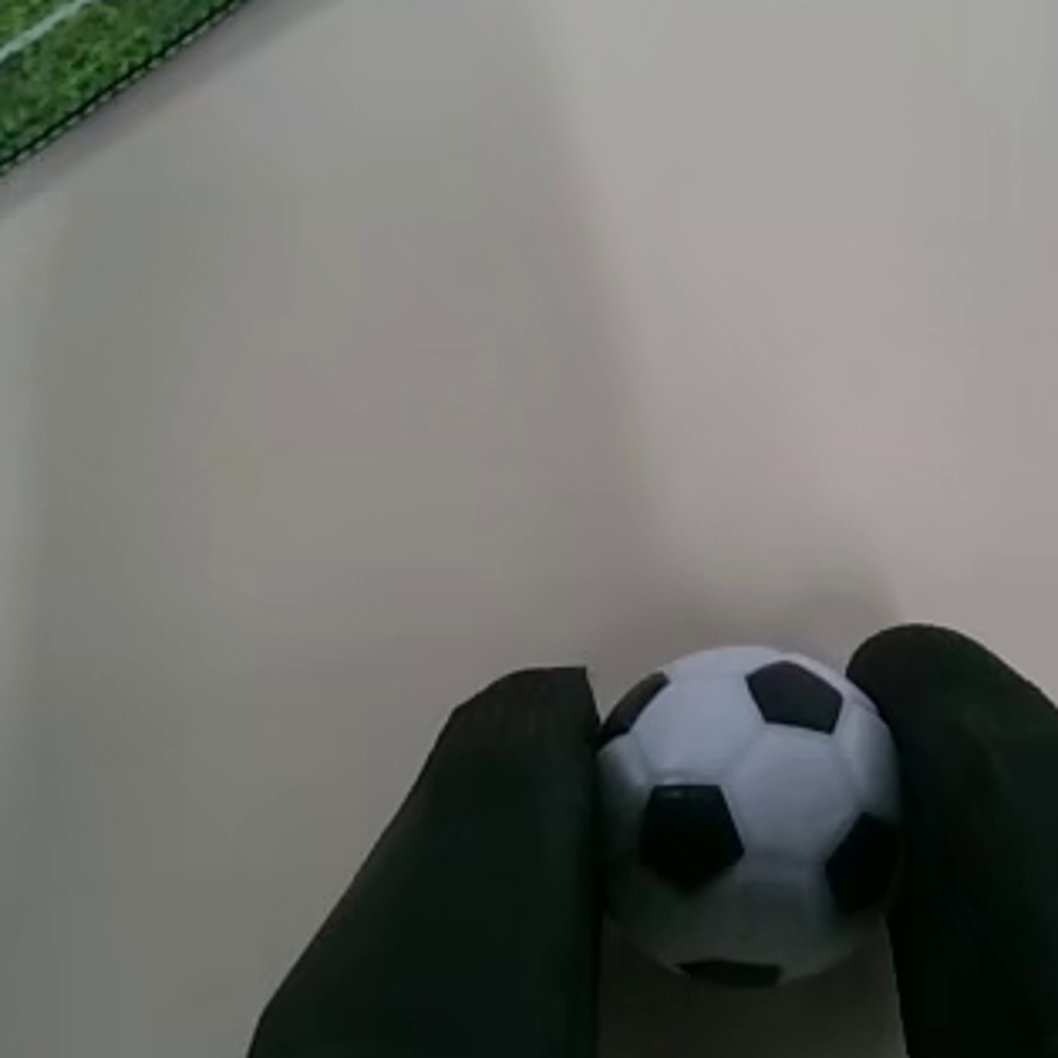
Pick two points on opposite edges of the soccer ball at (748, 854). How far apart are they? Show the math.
Actual size ≈ 2.1 cm
Edge pixels: (748, 648), (748, 982)
Apparent size = 982 − 648 = 334 px
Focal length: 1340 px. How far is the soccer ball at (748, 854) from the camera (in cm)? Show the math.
Distance = focal length × actual size / apparent size = 1340 × 2.1 / 334 = 8.4 cm
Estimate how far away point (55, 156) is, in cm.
13.7
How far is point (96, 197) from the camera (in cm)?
13.6
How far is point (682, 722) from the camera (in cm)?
8.4
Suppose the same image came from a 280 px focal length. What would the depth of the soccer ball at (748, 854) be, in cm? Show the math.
Distance = focal length × actual size / apparent size = 280 × 2.1 / 334 = 1.8 cm
